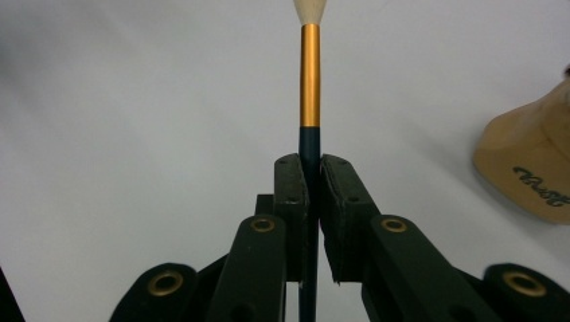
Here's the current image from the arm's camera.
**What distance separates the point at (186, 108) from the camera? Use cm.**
24.0 cm.

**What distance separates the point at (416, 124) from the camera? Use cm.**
22.7 cm.

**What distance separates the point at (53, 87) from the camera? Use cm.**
25.3 cm.

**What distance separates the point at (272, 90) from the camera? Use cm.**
24.4 cm.

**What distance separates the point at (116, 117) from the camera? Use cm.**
23.8 cm.

